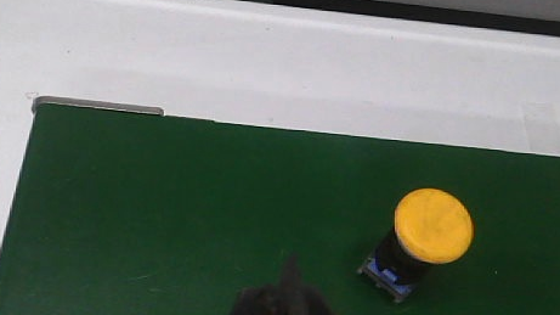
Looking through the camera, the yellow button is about twenty-eight centimetres away.
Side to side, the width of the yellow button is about four centimetres.
